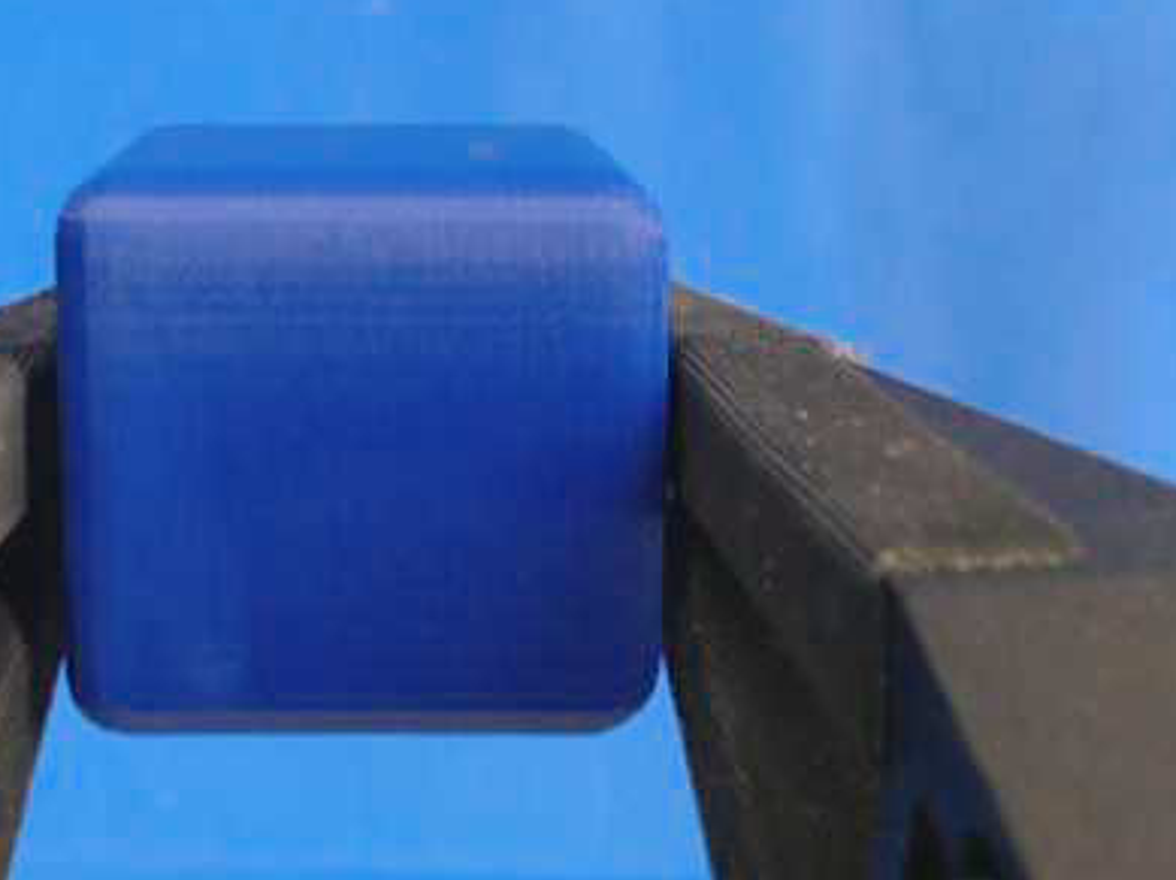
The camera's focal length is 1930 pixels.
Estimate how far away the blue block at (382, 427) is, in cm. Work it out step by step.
Real span ≈ 4.0 cm
Edges: (61, 427), (666, 427)
Apparent span = 666 − 61 = 605 px
Distance from the camera = focal length × real span / apparent span = 1930 × 4.0 / 605 = 12.8 cm
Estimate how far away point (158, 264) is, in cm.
12.2
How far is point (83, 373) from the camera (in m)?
0.125
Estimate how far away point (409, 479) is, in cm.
12.3
